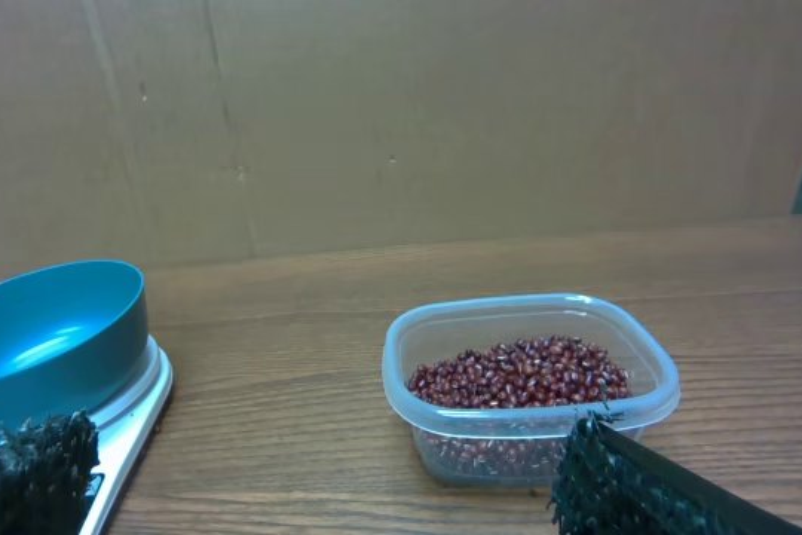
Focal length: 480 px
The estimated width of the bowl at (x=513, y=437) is 6.0in.
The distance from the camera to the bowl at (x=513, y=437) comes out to 9.5in.
